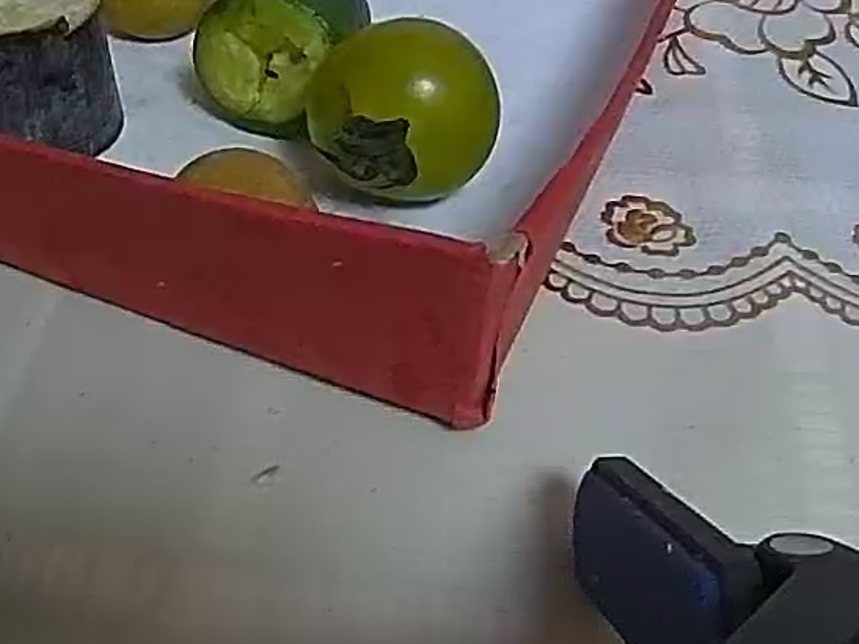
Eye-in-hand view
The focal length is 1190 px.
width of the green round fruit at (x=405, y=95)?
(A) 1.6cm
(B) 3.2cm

(B) 3.2cm

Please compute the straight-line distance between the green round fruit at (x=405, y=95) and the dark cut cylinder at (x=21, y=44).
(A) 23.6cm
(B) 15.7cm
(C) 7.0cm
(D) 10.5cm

(C) 7.0cm

